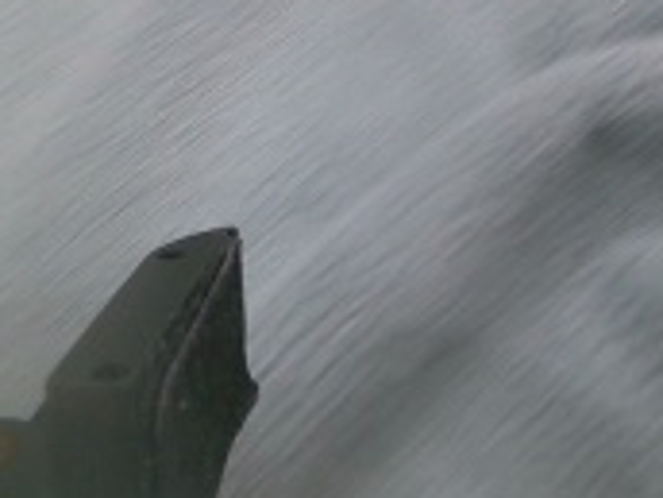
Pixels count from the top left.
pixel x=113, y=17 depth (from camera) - 21.5 centimeters
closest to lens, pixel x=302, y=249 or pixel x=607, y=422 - Pixel x=607, y=422
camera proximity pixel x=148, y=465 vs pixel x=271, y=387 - Pixel x=148, y=465
